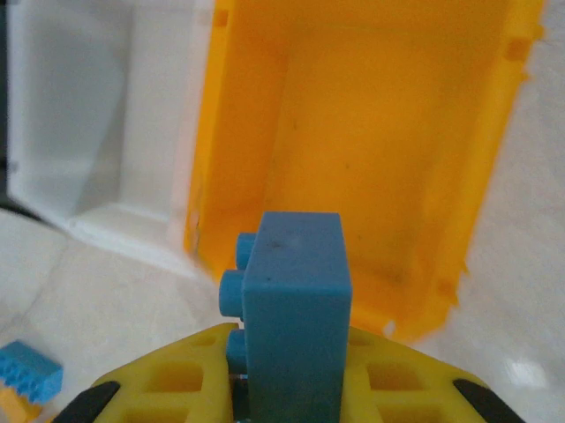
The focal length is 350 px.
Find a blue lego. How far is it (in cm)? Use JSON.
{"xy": [289, 290], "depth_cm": 6.2}
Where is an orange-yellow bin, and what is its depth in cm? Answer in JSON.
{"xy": [359, 109], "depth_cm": 20.5}
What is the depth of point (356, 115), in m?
0.206
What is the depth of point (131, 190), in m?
0.267
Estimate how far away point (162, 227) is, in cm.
24.8
